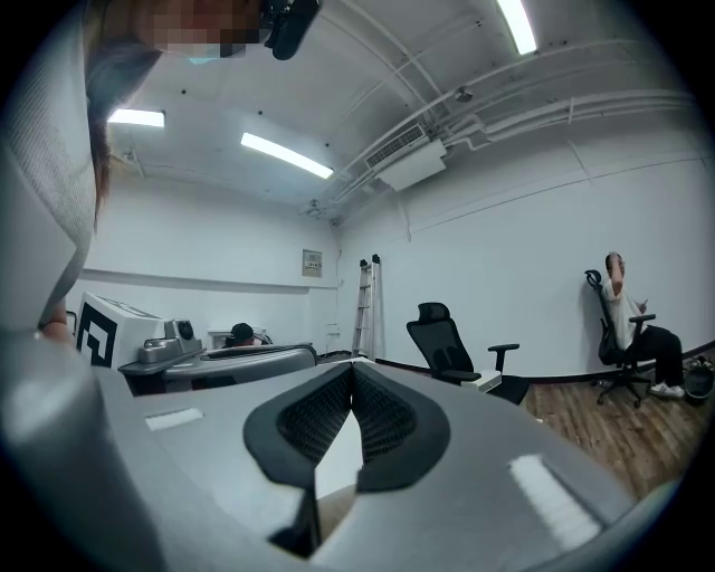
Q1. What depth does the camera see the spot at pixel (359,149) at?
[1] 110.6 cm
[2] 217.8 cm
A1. [2]

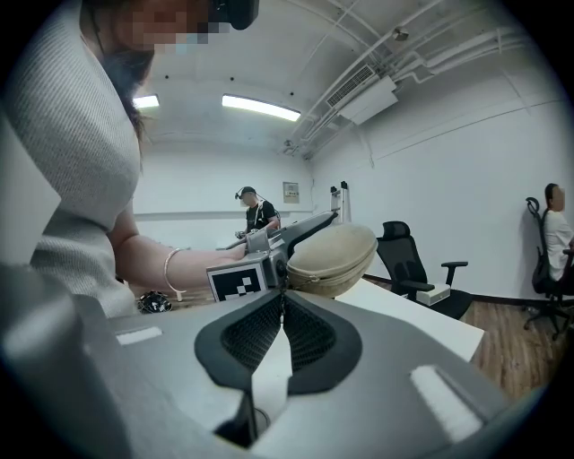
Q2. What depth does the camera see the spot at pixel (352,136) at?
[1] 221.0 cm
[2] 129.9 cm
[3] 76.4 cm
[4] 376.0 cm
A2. [1]

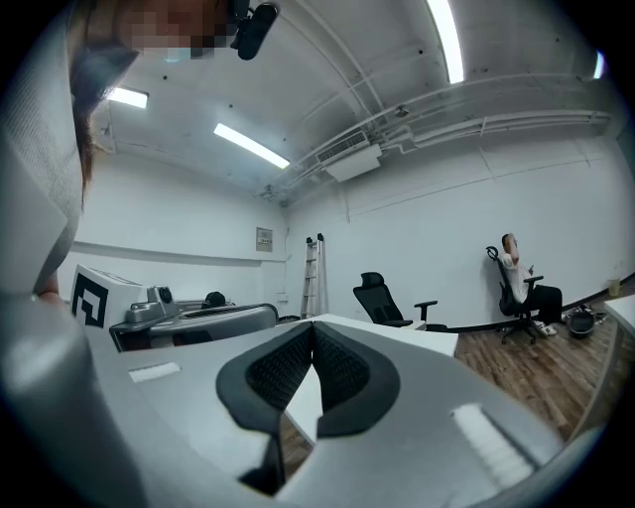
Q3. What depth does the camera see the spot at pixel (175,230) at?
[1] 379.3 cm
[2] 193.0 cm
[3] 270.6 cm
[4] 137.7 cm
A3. [2]

